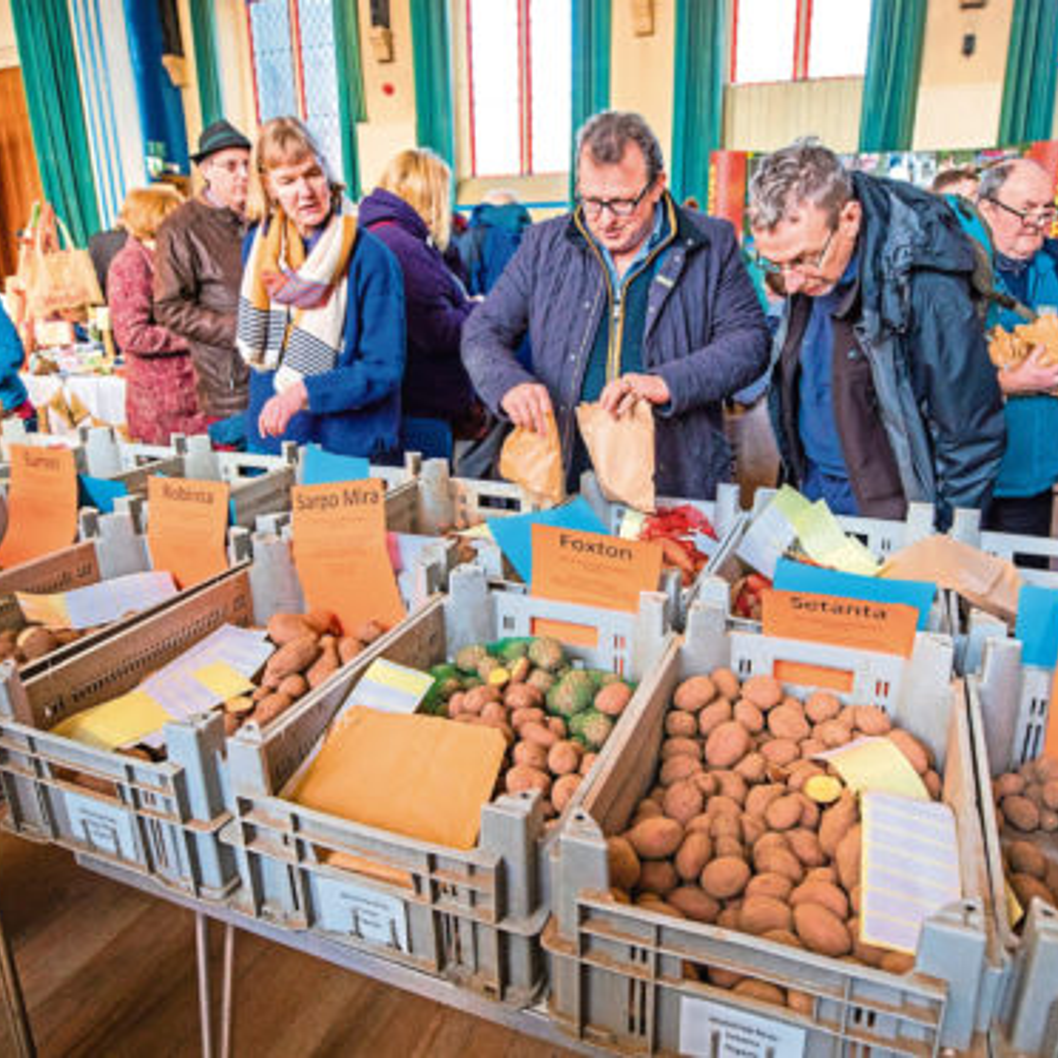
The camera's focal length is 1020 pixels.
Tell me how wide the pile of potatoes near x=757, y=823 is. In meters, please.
0.39m.

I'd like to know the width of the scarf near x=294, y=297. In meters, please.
0.24m.

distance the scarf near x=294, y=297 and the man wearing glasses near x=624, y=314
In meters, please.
0.75m.

